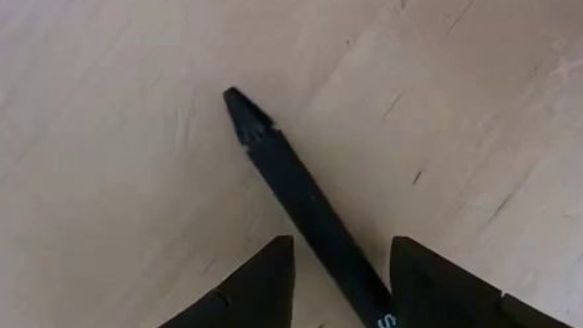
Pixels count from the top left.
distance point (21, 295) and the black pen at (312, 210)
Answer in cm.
Approximately 6.8 cm

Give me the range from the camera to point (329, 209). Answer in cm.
Approximately 9.9 cm

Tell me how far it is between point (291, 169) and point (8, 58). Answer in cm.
Approximately 6.6 cm

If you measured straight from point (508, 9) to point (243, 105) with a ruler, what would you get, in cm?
Approximately 6.9 cm

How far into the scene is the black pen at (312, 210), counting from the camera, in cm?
Approximately 9.8 cm

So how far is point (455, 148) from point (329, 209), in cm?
Approximately 3.5 cm

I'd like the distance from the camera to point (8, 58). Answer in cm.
Approximately 9.3 cm

